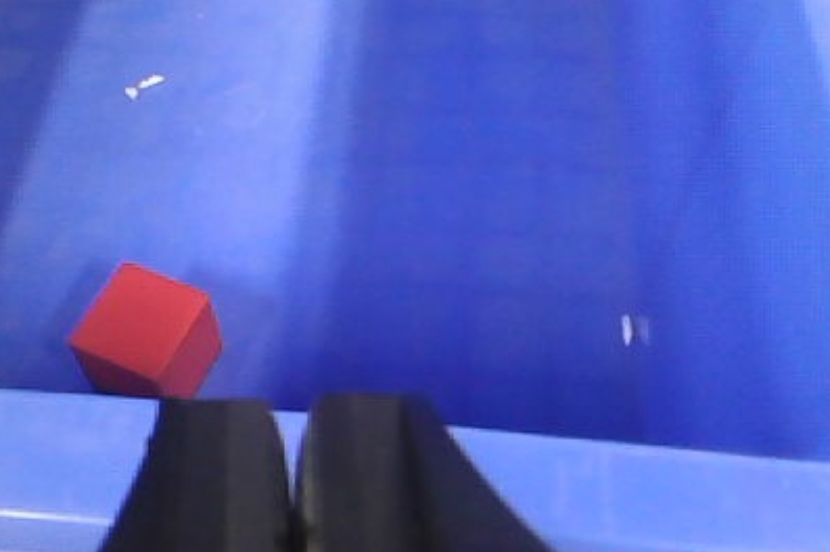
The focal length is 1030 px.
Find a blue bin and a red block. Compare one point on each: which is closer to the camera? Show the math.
Blue bin: pixel (793, 507), depth ≈ 15.9 cm
Red block: pixel (145, 331), depth ≈ 33.4 cm
Comparison: 15.9 < 33.4
Answer: blue bin
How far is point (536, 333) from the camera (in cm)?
36.7
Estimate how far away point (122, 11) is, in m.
0.493
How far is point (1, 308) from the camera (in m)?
0.392
